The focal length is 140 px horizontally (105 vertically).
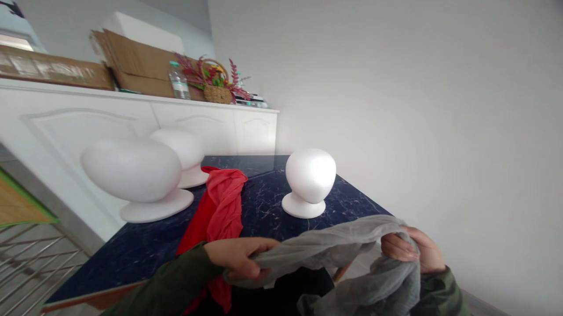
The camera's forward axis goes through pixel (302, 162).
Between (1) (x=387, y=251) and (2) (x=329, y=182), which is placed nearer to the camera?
(1) (x=387, y=251)

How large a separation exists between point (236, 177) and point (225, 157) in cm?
38.0

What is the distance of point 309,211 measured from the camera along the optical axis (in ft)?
1.52

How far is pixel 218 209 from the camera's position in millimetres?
421

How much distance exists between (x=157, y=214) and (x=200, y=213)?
0.301 ft

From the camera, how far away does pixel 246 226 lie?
16.03 inches

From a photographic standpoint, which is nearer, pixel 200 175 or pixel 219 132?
pixel 200 175

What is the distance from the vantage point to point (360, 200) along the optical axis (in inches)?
23.71

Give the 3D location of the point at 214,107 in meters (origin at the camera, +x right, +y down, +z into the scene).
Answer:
(-0.524, -0.432, 0.824)

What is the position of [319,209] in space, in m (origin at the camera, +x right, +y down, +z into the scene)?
(0.060, 0.219, 0.486)

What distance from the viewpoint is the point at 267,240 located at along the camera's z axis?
24.8 centimetres

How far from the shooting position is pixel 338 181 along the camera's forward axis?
0.74 meters

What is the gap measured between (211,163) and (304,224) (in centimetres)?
69.4

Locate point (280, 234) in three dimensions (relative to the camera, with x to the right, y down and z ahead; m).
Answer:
(-0.062, 0.268, 0.388)

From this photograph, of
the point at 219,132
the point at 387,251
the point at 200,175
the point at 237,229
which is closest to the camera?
the point at 387,251

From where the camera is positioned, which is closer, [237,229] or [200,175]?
[237,229]

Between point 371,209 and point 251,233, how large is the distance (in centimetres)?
44.7

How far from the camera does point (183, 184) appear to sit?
19.88 inches

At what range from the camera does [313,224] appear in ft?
1.43

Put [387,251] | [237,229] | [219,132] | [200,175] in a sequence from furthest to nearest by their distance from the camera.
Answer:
[219,132]
[200,175]
[237,229]
[387,251]

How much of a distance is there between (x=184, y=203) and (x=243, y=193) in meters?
0.18

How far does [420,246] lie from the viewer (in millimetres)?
210

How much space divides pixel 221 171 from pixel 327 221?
0.51 m
